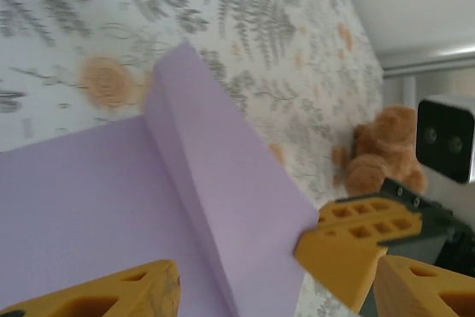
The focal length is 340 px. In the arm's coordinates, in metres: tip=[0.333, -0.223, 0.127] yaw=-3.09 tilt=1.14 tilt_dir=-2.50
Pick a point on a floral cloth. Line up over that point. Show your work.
Floral cloth: at (91, 12)
Going straight down, the gripper lands at: (49, 240)
Gap right in the picture ≈ 0.015 m
Gap up in the picture ≈ 0.114 m
Picture right, in the arm's axes = (cos(yaw), sin(yaw)) = (cos(-3.09), sin(-3.09)) = (-0.999, -0.052)
Picture up, in the arm's axes = (-sin(yaw), cos(yaw)) = (0.052, -0.999)
Move = gap right · picture right + gap up · picture up = 0.015 · (-0.999, -0.052) + 0.114 · (0.052, -0.999) = (-0.009, -0.115) m
New position = tip + move = (0.333, -0.223) + (-0.009, -0.115) = (0.324, -0.338) m
Length of the move = √((-0.009)² + (-0.115)²) = 0.115 m
Already lined up (within 0.02 m)? 0.115 ≥ 0.02, so no
